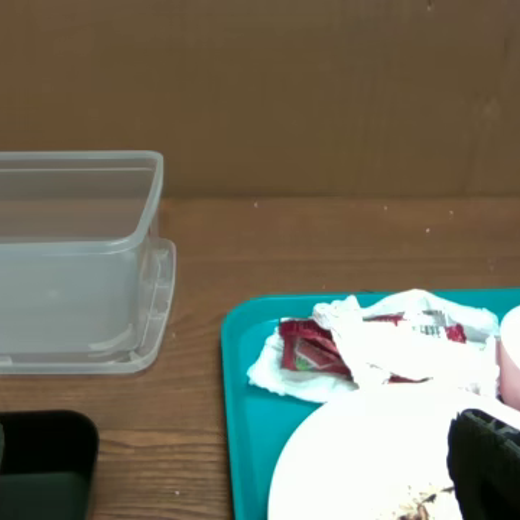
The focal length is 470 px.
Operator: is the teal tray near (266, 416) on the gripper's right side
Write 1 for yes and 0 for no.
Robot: 1
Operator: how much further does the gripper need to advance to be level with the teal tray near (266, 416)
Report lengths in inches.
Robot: Approx. 6.1 in.
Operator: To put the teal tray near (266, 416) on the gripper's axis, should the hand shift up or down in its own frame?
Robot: Down.
